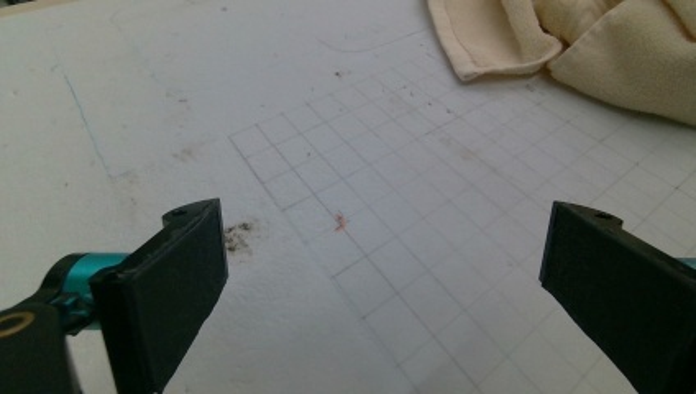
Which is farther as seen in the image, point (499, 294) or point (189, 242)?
point (499, 294)

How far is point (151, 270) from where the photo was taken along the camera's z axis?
6.4cm

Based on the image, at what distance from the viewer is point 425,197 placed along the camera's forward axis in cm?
20.0

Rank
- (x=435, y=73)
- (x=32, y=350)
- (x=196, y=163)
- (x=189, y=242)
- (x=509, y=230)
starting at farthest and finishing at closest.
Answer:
(x=435, y=73) > (x=196, y=163) > (x=509, y=230) > (x=189, y=242) > (x=32, y=350)

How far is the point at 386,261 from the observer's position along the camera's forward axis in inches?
6.88

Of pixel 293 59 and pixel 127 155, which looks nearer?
pixel 127 155

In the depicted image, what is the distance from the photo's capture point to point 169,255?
7.0cm

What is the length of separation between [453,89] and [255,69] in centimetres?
15.2

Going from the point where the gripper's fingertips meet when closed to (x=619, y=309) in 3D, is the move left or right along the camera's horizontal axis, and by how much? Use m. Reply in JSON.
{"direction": "right", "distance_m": 0.046}

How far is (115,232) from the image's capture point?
0.181 m

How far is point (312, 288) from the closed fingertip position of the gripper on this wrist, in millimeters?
67

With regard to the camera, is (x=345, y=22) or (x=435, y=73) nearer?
(x=435, y=73)

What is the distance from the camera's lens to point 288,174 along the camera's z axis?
0.682 feet

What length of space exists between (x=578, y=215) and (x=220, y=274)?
91 millimetres

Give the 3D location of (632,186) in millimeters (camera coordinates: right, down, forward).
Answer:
(169, -6, 210)

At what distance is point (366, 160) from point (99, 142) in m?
0.168

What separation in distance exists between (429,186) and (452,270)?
5.3 cm

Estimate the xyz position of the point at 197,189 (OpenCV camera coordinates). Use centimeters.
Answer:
(-8.5, -0.4, 20.0)

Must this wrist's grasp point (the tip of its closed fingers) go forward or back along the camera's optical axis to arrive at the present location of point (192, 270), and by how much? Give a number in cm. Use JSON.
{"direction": "back", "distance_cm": 3.4}

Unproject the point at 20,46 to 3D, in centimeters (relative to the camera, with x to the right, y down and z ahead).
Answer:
(-26.6, -12.2, 28.7)

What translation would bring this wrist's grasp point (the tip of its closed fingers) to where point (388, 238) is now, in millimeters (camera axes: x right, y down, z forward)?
(11, 14, 69)

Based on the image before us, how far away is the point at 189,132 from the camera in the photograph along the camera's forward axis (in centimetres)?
22.9

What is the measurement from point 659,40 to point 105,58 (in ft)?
1.289

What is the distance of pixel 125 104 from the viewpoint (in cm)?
24.5

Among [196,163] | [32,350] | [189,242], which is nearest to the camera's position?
[32,350]

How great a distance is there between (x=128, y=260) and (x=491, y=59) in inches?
11.84

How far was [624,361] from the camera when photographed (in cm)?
7.1
